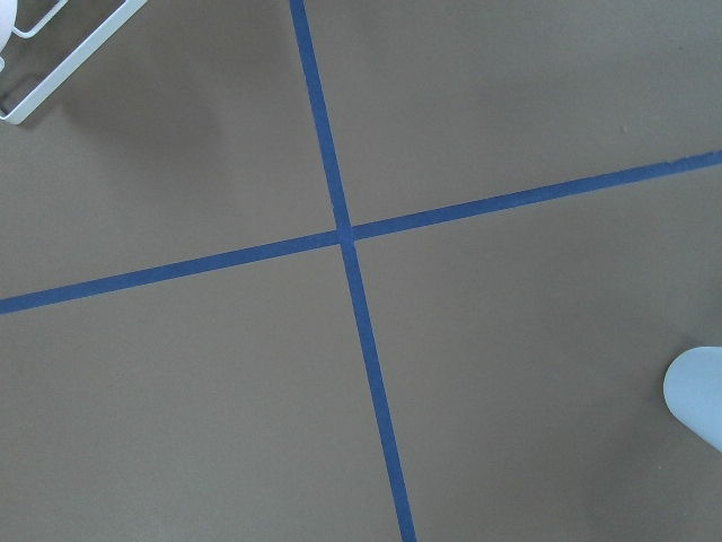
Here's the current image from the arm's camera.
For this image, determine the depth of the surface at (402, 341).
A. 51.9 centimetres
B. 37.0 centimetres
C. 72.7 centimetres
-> B. 37.0 centimetres
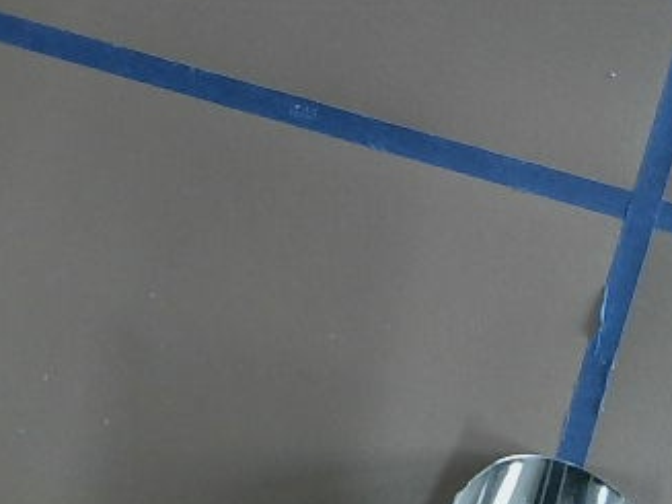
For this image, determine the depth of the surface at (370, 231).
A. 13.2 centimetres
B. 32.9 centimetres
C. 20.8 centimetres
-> B. 32.9 centimetres
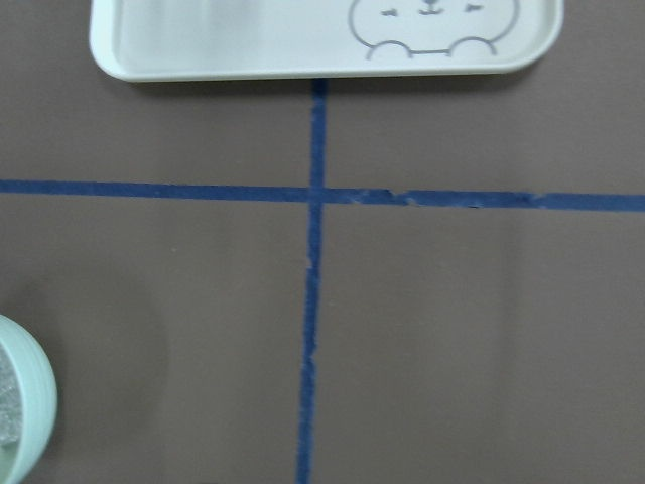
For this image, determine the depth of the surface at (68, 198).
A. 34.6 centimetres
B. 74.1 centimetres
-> A. 34.6 centimetres
